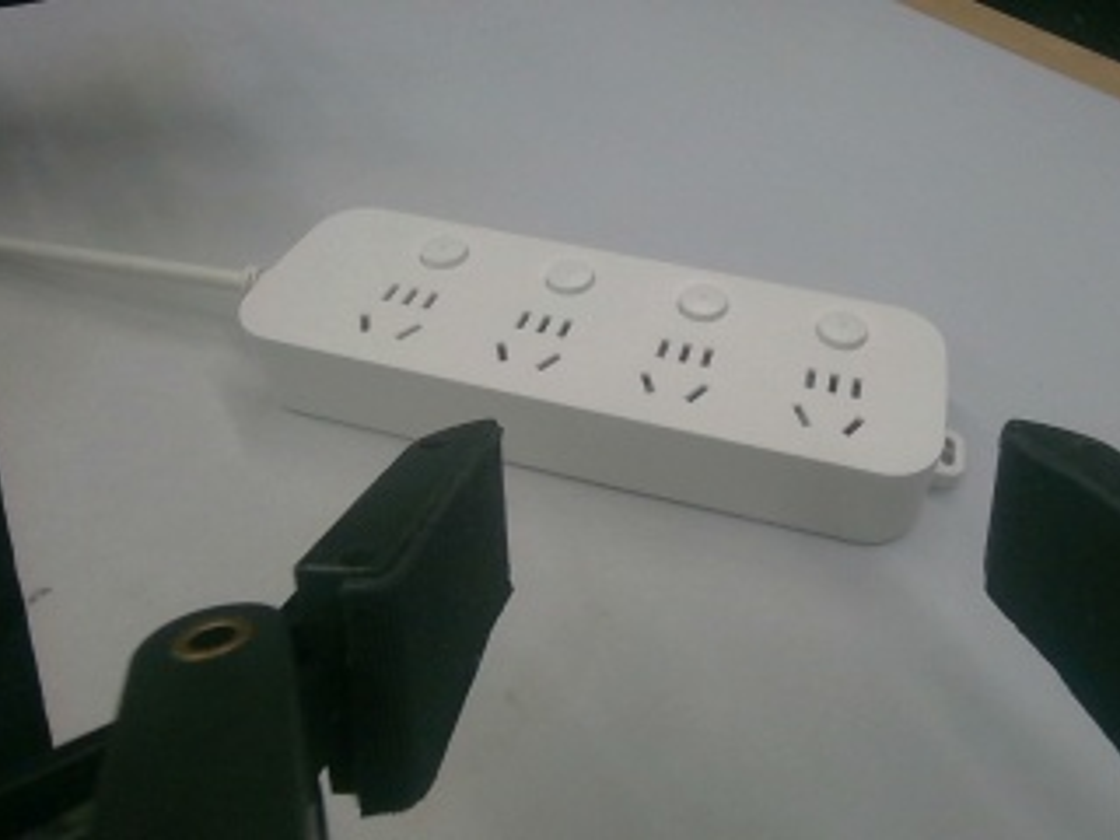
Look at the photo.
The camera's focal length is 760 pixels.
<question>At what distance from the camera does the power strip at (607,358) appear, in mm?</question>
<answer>That's 211 millimetres.</answer>
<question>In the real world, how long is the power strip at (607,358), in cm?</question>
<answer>Estimated 21.6 centimetres.</answer>
